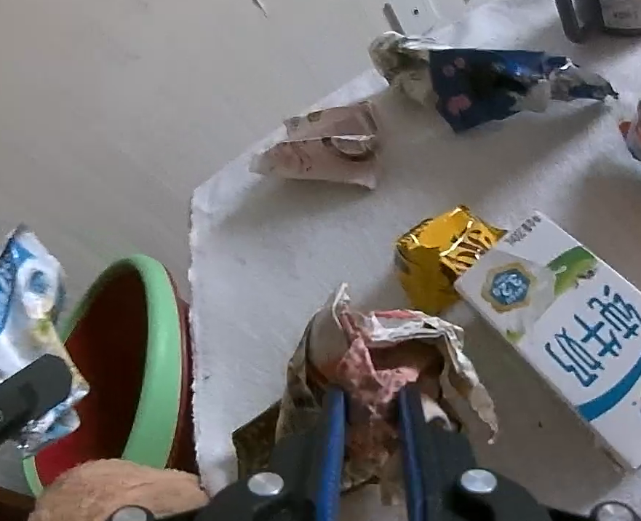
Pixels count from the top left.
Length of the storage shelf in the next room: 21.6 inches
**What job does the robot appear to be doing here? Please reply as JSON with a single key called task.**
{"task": "picking up used wrappers and packaging"}

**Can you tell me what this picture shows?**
A gripper reaches toward a crumpled wrapper on a white sheet, with other wrappers and a white and blue carton nearby and a round green-rimmed container to the left.

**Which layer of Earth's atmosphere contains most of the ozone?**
The stratosphere

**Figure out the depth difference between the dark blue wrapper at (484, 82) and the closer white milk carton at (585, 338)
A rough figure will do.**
roughly 11 cm

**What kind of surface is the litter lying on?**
It is lying on a white, cloth-like sheet.

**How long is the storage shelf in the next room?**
21.6 inches

